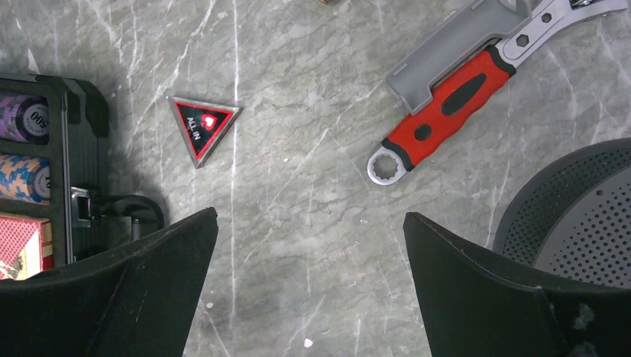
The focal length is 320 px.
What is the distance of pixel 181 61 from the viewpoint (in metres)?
0.29

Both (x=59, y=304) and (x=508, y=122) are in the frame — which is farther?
(x=508, y=122)

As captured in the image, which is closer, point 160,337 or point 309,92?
point 160,337

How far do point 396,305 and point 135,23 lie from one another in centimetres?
35.1

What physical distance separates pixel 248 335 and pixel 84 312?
29.2 centimetres

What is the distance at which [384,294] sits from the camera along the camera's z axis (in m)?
0.29

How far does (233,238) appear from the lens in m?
0.31

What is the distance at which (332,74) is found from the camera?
27.0 cm

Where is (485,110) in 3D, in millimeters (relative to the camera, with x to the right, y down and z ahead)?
(131, -53, 256)

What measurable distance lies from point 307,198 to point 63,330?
0.23m

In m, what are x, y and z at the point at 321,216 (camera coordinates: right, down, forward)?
(0.000, 0.036, 0.293)

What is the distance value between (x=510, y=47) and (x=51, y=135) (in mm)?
369

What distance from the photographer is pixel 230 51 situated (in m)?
0.28

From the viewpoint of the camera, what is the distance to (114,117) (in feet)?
1.01

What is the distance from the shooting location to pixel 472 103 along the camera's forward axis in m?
0.24

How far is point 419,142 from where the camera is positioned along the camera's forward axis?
0.25 meters

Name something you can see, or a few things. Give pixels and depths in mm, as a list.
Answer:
- red-handled wrench (446, 111): 246 mm

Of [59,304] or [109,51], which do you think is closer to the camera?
[59,304]
